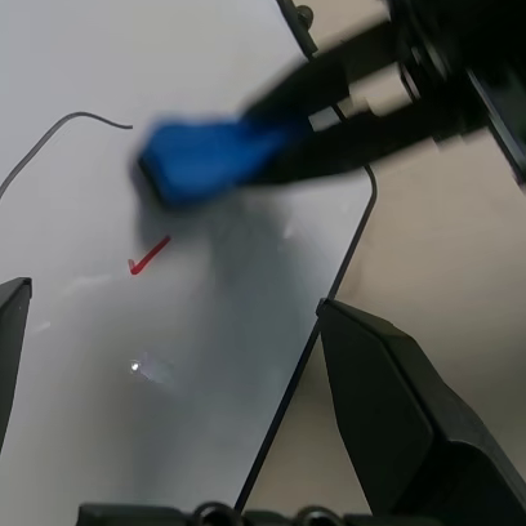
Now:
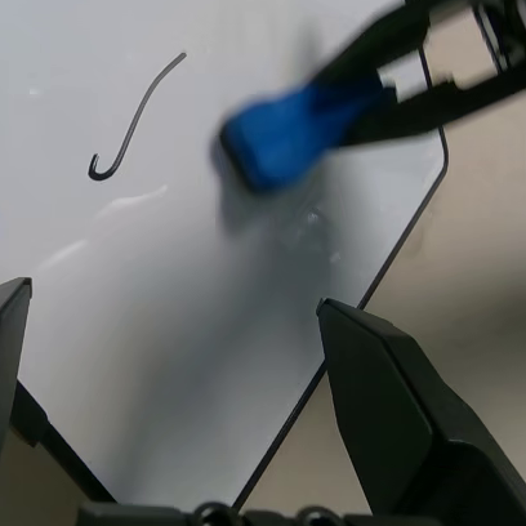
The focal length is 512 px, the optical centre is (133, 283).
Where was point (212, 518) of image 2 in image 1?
on the gripper
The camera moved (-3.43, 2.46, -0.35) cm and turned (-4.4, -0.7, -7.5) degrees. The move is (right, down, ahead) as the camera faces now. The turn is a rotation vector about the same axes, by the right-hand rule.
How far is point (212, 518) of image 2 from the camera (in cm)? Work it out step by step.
Same point in image 1: it moves with the camera, so can't triangulate
Depth by eye: about 6.1 cm
